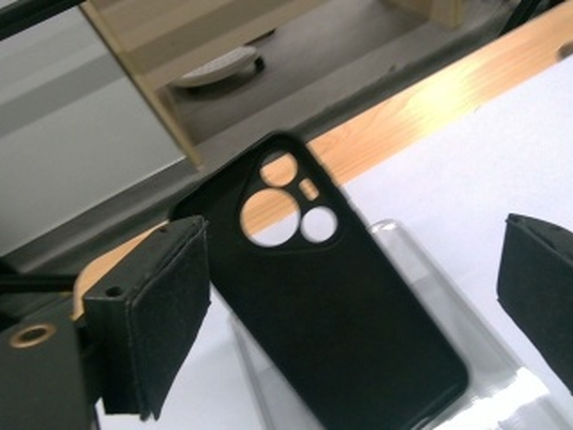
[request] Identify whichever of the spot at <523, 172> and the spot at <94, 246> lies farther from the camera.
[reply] The spot at <94, 246>.
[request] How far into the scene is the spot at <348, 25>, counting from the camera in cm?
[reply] Approximately 179 centimetres.
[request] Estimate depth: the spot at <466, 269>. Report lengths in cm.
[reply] Approximately 25 centimetres.
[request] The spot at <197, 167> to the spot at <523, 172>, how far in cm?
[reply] Approximately 128 centimetres.
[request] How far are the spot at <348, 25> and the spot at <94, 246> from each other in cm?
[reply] Approximately 143 centimetres.
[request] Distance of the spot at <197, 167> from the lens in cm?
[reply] Approximately 145 centimetres.
